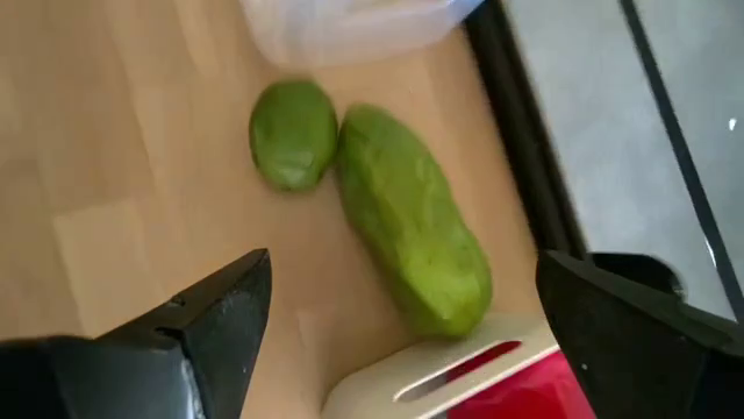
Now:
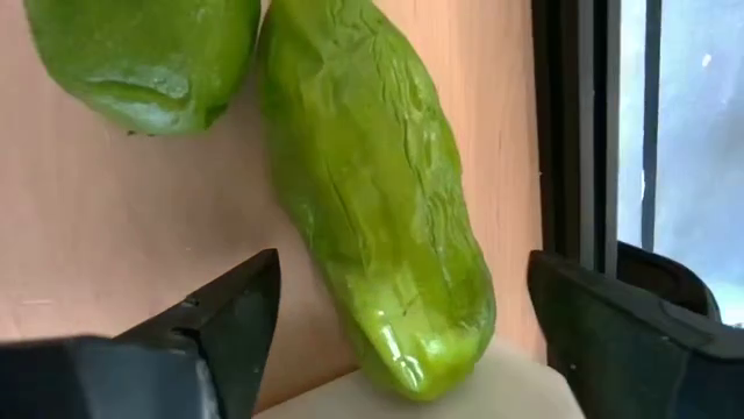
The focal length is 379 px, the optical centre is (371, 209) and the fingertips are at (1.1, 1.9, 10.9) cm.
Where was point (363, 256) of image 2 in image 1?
[401, 231]
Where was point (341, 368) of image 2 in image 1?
[400, 345]
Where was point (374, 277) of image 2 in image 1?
[409, 242]
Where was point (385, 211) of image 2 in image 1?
[408, 206]
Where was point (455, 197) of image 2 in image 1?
[446, 198]
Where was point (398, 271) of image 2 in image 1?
[421, 239]
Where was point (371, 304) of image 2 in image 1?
[410, 258]
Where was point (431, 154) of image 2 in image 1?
[429, 176]
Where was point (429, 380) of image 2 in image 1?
[453, 309]
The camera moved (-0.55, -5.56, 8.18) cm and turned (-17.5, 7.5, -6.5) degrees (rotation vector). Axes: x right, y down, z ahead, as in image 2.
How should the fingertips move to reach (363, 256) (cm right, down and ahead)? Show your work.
Match in image 1: (401, 231)
Lens distortion: small
Without the rotation = (401, 231) rotated by (17.5, -7.5, 6.5) degrees = (355, 114)
Disparity in y = 114 − 256 = -142 px
Pixels from centre = 114 − 209 = -95 px
Depth = (focal length × move down − pixels from centre × move ahead) ÷ disparity = (379 × (-5.56) − (-95) × 8.18) ÷ (-142) = (-2107.24 − (-777.1)) ÷ (-142) = -1330.14 ÷ (-142) = 9.4 cm
Right of the camera = (x − centre x) × depth ÷ focal length = (363 − 371) × 9.4 ÷ 379 = -0.2 cm
Down from the camera = (y − centre y) × depth ÷ focal length = (256 − 209) × 9.4 ÷ 379 = 1.2 cm
Offset = (right, down, depth) − fingertips = (-0.2, 1.2, 9.4) − (1.1, 1.9, 10.9) = (-1.3, -0.7, -1.5) cm
Between the fingers? maybe
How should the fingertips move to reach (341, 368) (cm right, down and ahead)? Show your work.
Match in image 1: (400, 345)
Lens distortion: small
Without the rotation = (400, 345) rotated by (17.5, -7.5, 6.5) degrees = (341, 223)
Disparity in y = 223 − 368 = -145 px
Pixels from centre = 223 − 209 = 14 px
Depth = (focal length × move down − pixels from centre × move ahead) ÷ disparity = (379 × (-5.56) − 14 × 8.18) ÷ (-145) = (-2107.24 − 114.52) ÷ (-145) = -2221.76 ÷ (-145) = 15.3 cm
Right of the camera = (x − centre x) × depth ÷ focal length = (341 − 371) × 15.3 ÷ 379 = -1.2 cm
Down from the camera = (y − centre y) × depth ÷ focal length = (368 − 209) × 15.3 ÷ 379 = 6.4 cm
Offset = (right, down, depth) − fingertips = (-1.2, 6.4, 15.3) − (1.1, 1.9, 10.9) = (-2.3, 4.5, 4.4) cm
Between the fingers? no
